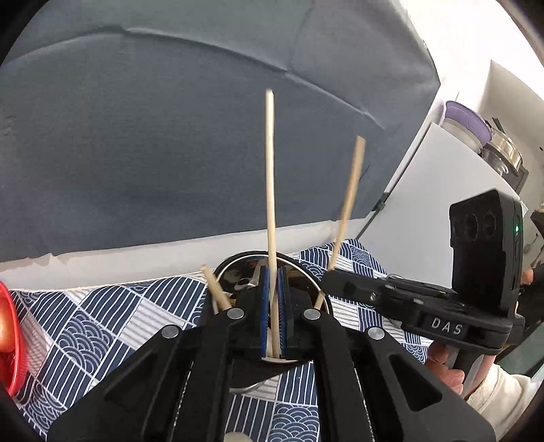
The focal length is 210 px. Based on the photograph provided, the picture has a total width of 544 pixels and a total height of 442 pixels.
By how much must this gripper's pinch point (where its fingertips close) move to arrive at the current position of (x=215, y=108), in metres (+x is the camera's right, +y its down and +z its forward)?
(-0.066, -0.168, 0.088)

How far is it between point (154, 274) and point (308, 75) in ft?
1.282

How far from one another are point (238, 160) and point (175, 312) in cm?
23.5

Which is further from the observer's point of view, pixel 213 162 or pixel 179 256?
pixel 179 256

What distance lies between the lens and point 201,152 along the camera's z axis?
9.87 inches

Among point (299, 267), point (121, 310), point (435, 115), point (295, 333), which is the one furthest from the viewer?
point (435, 115)

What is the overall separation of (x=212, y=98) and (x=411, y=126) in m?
0.593

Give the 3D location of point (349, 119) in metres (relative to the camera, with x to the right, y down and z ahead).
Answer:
(0.147, -0.191, 0.343)

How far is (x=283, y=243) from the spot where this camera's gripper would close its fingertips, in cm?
33.8

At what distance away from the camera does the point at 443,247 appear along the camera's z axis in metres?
0.558

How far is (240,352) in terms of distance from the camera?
0.063m

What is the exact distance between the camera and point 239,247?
0.403m

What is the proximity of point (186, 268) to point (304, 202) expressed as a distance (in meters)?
0.280

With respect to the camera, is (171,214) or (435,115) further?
(435,115)

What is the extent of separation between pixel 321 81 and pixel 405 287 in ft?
0.954

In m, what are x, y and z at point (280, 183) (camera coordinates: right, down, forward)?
(0.017, -0.068, 0.374)

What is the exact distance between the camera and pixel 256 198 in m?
0.370

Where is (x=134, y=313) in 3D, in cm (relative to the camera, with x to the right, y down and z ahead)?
(-18.5, 12.6, 22.0)

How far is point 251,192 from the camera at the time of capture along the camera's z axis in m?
0.355

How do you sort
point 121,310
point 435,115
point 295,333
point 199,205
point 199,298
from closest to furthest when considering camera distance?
point 295,333 < point 121,310 < point 199,298 < point 199,205 < point 435,115

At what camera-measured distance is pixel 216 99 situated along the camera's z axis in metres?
0.210

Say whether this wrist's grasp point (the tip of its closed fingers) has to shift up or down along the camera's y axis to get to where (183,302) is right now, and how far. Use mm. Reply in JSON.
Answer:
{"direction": "down", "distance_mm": 84}

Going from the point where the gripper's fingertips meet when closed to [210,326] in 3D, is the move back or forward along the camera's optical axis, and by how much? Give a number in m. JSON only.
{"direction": "back", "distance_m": 0.063}

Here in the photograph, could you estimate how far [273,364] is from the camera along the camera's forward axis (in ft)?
0.372

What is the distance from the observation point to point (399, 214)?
0.707 meters

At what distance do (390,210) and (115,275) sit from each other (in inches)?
34.53
